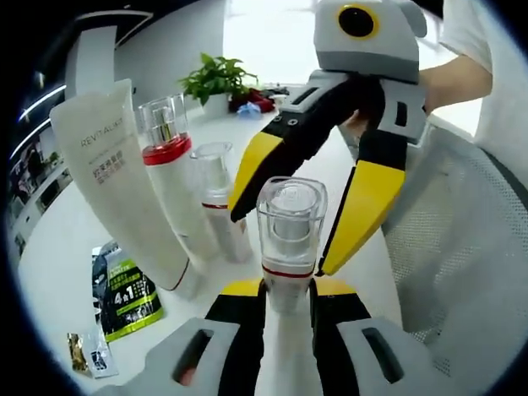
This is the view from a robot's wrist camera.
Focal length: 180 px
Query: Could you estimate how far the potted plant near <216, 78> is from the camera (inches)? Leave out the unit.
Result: 27
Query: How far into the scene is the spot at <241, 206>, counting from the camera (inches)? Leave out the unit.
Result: 4
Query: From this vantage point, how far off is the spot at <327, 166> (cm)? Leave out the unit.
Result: 35
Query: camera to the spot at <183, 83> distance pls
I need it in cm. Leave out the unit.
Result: 76
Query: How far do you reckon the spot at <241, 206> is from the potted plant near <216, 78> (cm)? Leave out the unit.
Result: 85
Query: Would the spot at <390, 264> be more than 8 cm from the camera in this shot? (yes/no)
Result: yes
